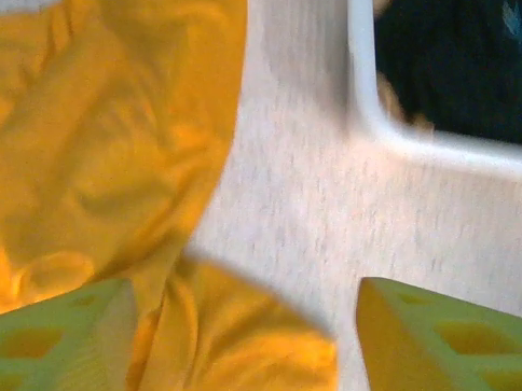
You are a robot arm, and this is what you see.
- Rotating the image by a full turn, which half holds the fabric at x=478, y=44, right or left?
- Right
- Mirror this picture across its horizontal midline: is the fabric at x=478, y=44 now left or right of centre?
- Right
